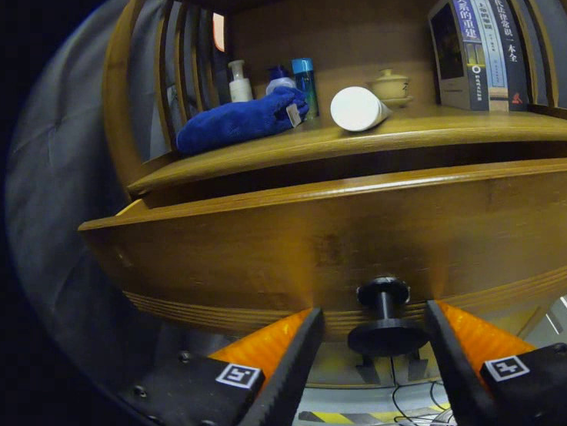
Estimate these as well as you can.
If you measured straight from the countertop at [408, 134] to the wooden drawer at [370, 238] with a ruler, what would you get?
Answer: approximately 110 millimeters
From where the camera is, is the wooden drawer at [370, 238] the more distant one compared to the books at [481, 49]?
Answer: no
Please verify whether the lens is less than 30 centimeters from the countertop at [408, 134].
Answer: yes
